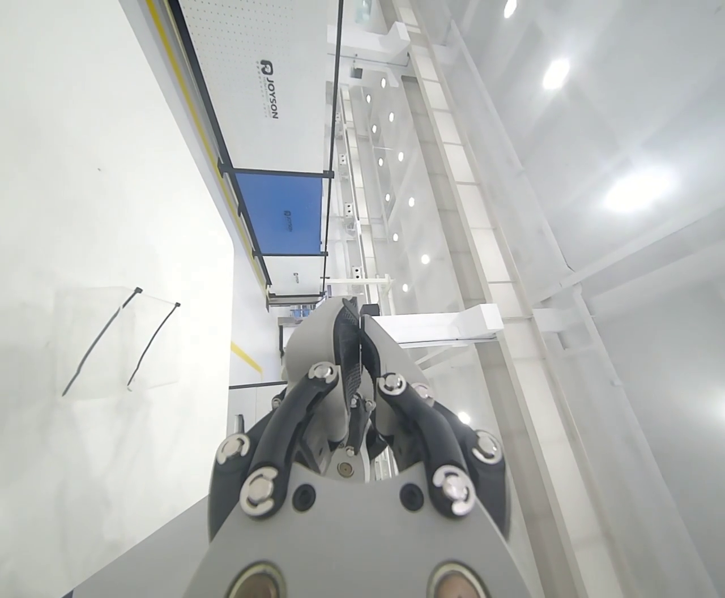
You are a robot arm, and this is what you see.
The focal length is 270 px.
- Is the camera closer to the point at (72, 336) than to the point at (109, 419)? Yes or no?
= Yes
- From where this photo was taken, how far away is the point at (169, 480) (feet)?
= 1.1
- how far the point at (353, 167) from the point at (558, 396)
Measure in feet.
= 18.6
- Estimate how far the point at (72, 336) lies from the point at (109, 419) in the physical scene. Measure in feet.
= 0.3
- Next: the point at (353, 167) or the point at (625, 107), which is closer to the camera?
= point at (625, 107)
